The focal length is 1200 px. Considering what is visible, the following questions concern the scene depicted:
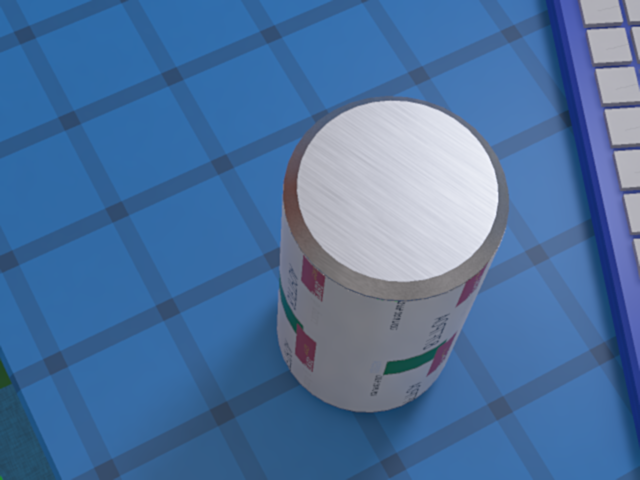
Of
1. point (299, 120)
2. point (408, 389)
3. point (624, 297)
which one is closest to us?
point (408, 389)

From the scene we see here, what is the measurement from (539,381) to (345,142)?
15.0 centimetres

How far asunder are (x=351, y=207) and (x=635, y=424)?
167 millimetres

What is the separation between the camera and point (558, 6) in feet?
1.659

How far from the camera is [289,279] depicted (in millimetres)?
373

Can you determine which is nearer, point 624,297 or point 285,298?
point 285,298

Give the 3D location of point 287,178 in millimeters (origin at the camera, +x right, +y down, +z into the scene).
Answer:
(-9, -18, 348)

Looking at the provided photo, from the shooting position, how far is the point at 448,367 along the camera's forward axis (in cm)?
45.2

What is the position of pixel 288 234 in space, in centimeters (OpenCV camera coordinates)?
(-0.9, -0.2, 34.8)

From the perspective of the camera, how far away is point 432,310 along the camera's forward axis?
34.8 centimetres

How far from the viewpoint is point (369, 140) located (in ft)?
1.152

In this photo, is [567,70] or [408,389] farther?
[567,70]

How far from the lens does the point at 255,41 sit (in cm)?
50.7

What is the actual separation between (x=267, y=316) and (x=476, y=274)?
134 mm

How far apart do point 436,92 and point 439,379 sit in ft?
0.409

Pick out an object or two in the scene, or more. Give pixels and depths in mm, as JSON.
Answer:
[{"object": "can", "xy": [384, 248], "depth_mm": 337}]

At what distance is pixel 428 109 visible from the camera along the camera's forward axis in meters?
0.356

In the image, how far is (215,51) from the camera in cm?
50.4
